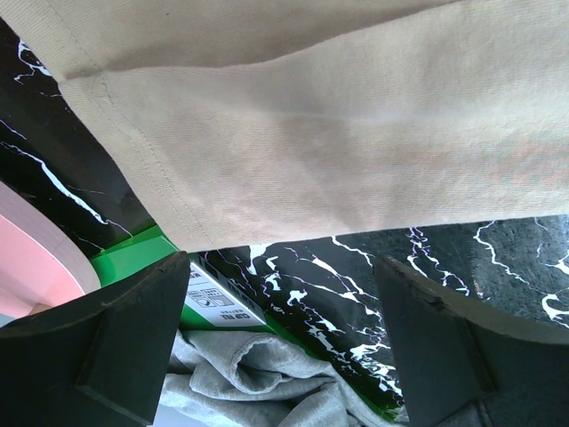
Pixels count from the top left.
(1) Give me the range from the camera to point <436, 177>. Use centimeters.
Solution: About 13.8 cm.
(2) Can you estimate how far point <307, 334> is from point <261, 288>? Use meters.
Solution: About 0.061 m.
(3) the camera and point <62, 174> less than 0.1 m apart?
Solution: No.
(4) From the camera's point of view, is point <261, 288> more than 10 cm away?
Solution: Yes.
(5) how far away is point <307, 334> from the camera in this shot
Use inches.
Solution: About 10.3 in.
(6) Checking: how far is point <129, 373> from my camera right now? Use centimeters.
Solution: About 9.1 cm.
